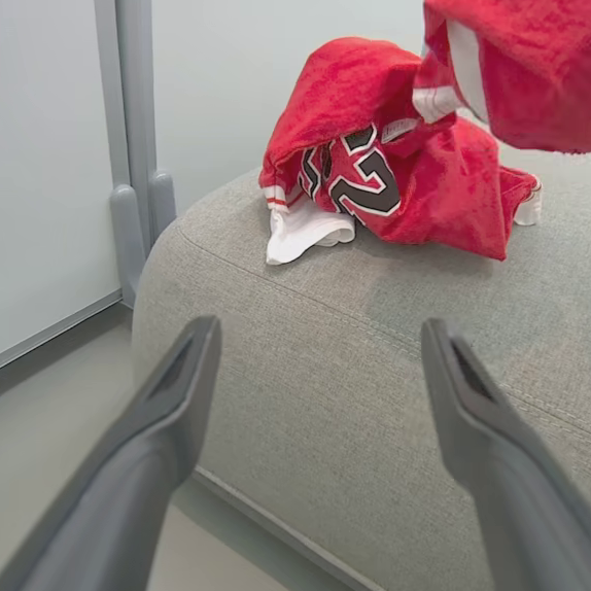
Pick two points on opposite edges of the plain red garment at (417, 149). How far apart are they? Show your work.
Physical size ≈ 19.5 cm
Edge pixels: (283, 113), (536, 182)
Size in pixels = sqrt((536 - 283)^2 + (182 - 113)^2) = 262 px
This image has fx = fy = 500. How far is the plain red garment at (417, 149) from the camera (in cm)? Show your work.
Distance from the camera = focal length * physical size / size in pixels = 500 * 19.5 / 262 = 37.2 cm
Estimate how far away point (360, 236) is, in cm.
38.3
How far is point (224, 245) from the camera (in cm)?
39.6
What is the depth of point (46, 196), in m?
0.579
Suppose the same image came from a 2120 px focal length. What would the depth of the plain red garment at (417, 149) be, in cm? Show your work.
Distance from the camera = focal length * physical size / size in pixels = 2120 * 19.5 / 262 = 157.8 cm
